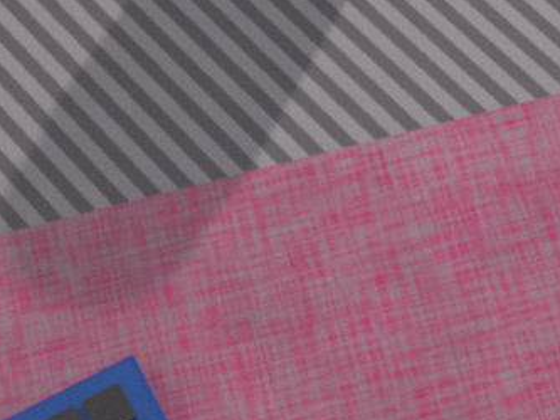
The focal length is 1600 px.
Camera-to-pixel (508, 388) range?
(1) 0.29 m
(2) 0.07 m
(3) 0.61 m
(4) 0.14 m

3

Where along the depth axis is pixel (237, 165), counting from the camera?
(1) 0.98 m
(2) 0.67 m

2

In this photo, does pixel (416, 368) lie less than 0.28 m from the point the shot was taken from?
(1) No
(2) Yes

1

Depth reading at pixel (200, 271)?
(1) 0.64 m
(2) 1.05 m

1

Quick one: depth of pixel (27, 229)?
(1) 1.78 m
(2) 1.08 m
(3) 0.66 m
(4) 2.93 m

3

Can you tell if pixel (58, 5) is more than 0.4 m away from the camera?
(1) No
(2) Yes

2

